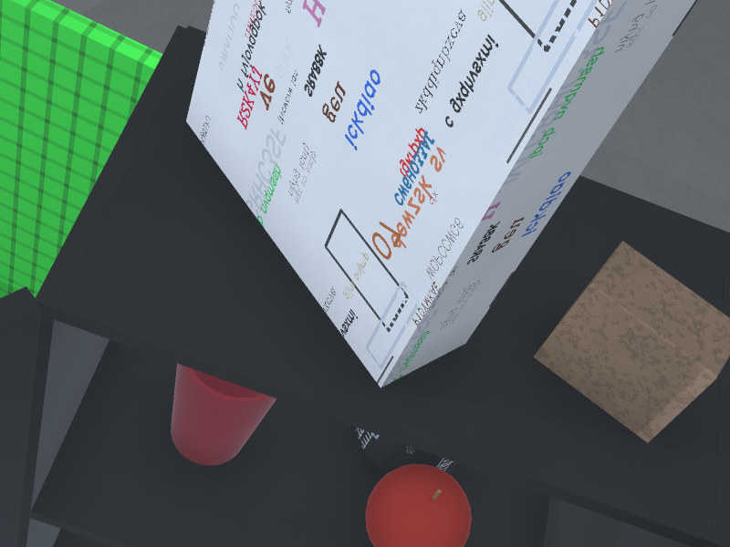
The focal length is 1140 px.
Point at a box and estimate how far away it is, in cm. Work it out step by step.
Location: (638, 343)
Edge pixels: (577, 297), (702, 390)
Apparent span = √((702 - 577)² + (390 - 297)²) = 156 px
Actual span ≈ 7.4 cm
Depth = focal length · actual span / apparent span = 1140 · 7.4 / 156 = 54.1 cm
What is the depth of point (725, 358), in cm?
54.4
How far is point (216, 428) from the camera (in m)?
0.724
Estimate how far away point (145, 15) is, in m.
2.573
